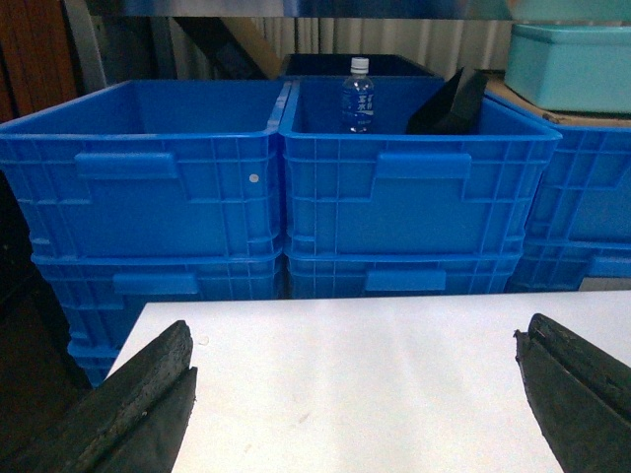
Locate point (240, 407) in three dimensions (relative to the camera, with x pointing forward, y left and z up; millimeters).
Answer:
(377, 79, -153)

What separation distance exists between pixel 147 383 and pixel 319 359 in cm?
36.1

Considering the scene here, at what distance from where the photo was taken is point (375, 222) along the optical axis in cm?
48.4

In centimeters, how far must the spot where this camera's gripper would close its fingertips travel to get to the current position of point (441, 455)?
29.6

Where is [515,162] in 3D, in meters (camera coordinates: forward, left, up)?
(0.447, -0.215, 0.095)

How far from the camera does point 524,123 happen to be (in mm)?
502

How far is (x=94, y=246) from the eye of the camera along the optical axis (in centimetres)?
48.2

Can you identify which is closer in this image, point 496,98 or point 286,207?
point 286,207

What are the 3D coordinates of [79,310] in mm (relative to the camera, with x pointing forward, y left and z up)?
(534, 329, -87)

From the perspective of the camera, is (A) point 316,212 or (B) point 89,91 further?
(B) point 89,91

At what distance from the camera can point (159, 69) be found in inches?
40.22

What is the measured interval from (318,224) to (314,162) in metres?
0.081

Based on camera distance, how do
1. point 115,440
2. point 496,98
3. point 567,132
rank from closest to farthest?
point 115,440 < point 567,132 < point 496,98

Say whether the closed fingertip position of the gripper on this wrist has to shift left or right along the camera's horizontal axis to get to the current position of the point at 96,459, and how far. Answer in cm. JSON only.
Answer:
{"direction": "left", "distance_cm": 4.9}

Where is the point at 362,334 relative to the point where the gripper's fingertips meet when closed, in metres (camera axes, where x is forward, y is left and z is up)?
(0.360, -0.035, -0.080)

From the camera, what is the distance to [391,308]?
499 millimetres

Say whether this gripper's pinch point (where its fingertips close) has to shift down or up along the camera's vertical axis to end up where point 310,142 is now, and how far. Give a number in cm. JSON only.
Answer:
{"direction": "up", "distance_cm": 13.4}

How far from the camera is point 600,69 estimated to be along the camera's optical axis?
518 mm

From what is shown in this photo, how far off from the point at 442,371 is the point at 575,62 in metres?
0.437

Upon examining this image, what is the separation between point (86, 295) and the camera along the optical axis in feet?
1.708

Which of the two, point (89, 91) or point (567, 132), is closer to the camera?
point (567, 132)

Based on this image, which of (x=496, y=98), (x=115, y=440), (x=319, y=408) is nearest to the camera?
(x=115, y=440)

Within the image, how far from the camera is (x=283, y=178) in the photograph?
1.580 feet

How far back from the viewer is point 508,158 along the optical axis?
447 millimetres

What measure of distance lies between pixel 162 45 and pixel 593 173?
987 mm

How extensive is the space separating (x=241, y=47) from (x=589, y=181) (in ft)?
3.313

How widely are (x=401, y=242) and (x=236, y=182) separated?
0.214m
